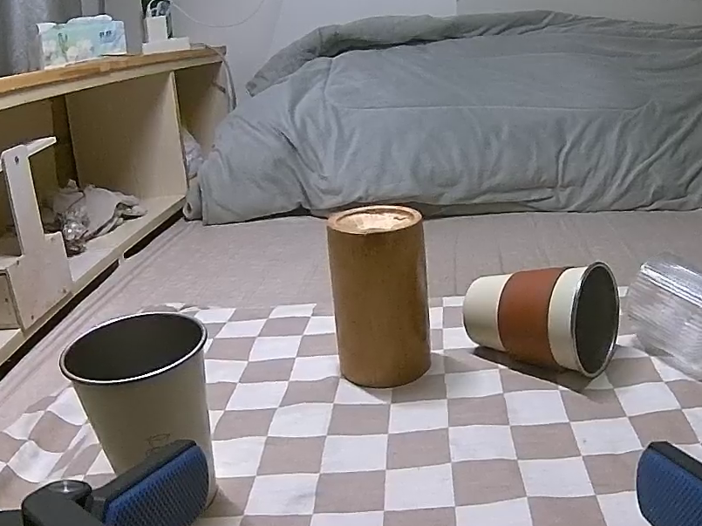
**Hauling the beige cup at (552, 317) over to the tan cylinder at (372, 242), which side of the beige cup is the trailing side, right or left?**
right

**Putting the beige cup into the spot the tan cylinder at (372, 242) currently occupies means moving it which way in the image, right or left?**
left

